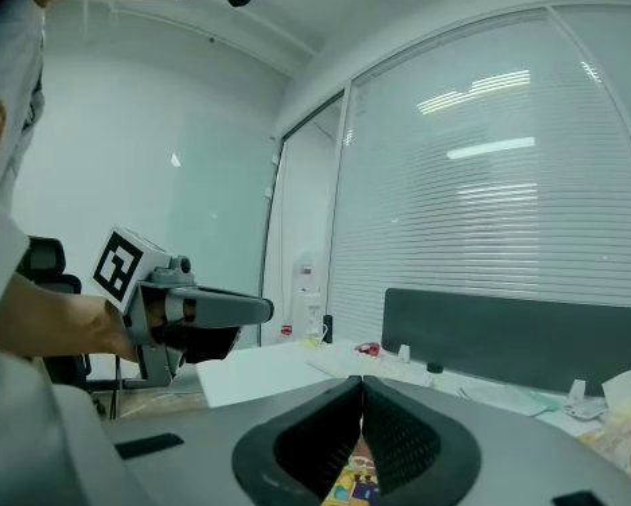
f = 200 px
Does the gap between the lens and the spot at (265, 156) exceed 4000 millimetres? True or false? False
What's the camera depth reading for the spot at (400, 346)? 621 millimetres
Estimate depth: the spot at (338, 224). 1050 millimetres
Figure out whether the spot at (194, 198) or the spot at (296, 287) is nearer the camera. The spot at (194, 198)
What's the distance between the spot at (194, 198) and the spot at (367, 225)? 1441 millimetres
Does the gap between the lens and the spot at (367, 225) exceed 2000 millimetres? True or false? False
distance from the spot at (400, 346) to the spot at (338, 224)? 668 millimetres
Quick one: depth of the spot at (402, 102)? 844 millimetres
